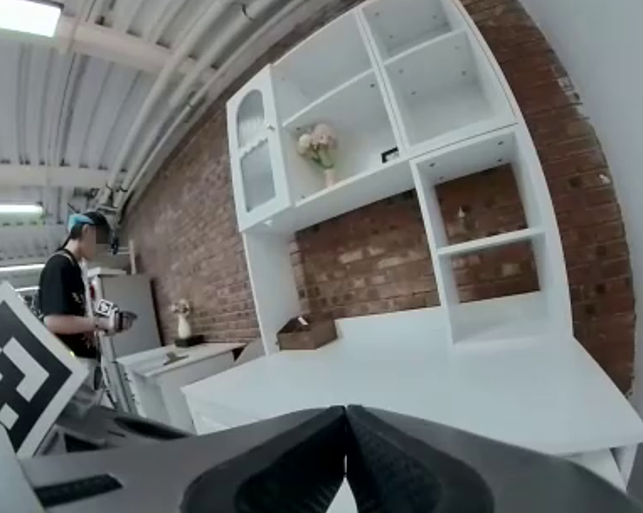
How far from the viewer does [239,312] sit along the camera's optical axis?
1.609 m

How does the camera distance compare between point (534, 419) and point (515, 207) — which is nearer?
point (534, 419)

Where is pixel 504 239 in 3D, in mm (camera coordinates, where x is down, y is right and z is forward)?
(-47, 415, 501)

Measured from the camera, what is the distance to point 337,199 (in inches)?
34.47

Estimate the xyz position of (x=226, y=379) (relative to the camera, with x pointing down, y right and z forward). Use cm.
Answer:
(38.8, -31.3, 74.6)

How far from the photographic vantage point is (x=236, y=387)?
653 mm

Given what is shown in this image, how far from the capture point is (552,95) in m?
0.615

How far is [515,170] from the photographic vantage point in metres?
0.613

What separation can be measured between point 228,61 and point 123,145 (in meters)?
1.321

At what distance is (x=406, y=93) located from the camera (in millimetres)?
797

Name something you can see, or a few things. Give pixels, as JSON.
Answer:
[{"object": "person", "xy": [76, 285]}]

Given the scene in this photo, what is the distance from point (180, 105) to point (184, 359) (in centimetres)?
193.2

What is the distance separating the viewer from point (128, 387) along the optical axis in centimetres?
196.6

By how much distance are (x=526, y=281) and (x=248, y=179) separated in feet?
3.616

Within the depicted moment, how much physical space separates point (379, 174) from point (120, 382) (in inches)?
115.46

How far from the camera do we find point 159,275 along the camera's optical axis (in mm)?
2516

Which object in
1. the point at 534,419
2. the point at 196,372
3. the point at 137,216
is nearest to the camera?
the point at 534,419

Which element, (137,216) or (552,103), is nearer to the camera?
(552,103)
